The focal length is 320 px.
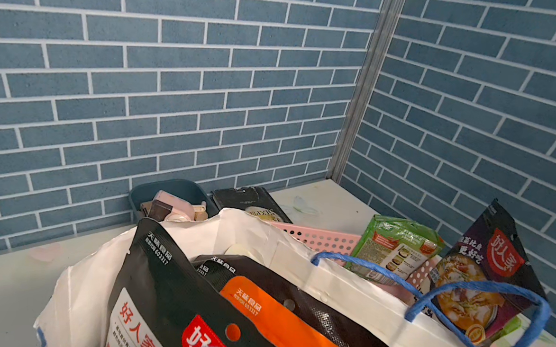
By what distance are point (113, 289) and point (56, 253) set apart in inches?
16.71

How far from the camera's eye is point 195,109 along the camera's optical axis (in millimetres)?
667

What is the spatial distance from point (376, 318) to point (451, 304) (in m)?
0.326

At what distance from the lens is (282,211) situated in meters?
0.761

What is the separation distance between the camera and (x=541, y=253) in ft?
2.397

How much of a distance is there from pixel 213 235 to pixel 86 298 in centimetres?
12.7

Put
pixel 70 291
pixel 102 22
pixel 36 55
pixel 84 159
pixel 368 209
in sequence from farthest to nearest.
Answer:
pixel 368 209 → pixel 84 159 → pixel 102 22 → pixel 36 55 → pixel 70 291

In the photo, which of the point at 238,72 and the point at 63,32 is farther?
the point at 238,72

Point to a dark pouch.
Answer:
[353,329]

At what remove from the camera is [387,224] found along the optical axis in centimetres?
63.5

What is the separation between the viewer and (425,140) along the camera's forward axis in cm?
85.9

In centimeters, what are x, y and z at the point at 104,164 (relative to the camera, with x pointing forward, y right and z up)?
(57.8, -34.2, 1.7)

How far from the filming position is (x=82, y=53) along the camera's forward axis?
1.560ft

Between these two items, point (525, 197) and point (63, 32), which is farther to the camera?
point (525, 197)

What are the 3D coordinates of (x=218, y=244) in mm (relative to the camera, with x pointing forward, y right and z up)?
(303, -60, -67)

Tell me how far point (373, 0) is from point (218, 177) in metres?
0.547

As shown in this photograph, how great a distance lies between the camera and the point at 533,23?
27.64 inches

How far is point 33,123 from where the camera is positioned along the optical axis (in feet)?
1.522
